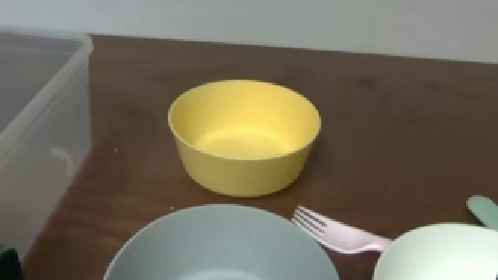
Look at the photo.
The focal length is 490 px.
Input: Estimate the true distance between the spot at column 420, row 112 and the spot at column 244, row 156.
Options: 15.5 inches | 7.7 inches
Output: 7.7 inches
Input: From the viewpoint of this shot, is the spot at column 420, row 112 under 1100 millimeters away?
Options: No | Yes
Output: Yes
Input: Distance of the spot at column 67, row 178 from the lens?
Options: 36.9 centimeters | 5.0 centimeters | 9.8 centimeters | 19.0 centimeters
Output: 36.9 centimeters
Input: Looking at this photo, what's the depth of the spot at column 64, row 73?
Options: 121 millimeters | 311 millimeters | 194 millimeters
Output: 311 millimeters
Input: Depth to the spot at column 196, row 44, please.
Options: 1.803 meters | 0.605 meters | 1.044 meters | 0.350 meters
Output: 0.605 meters
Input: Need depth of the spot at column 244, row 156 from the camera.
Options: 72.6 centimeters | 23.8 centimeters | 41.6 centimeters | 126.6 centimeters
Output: 41.6 centimeters
